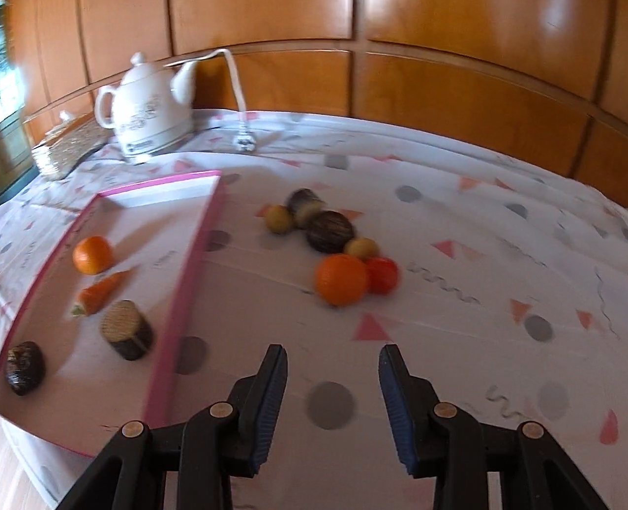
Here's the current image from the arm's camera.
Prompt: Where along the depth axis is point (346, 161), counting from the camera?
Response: About 35.8 centimeters.

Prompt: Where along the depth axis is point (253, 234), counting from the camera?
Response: About 28.6 centimeters.

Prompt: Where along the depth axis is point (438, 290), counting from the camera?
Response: About 23.5 centimeters.

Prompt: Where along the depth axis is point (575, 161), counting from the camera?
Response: About 33.7 centimeters.

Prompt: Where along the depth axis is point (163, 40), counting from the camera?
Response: About 46.0 centimeters.

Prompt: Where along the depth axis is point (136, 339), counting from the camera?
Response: About 17.3 centimeters.

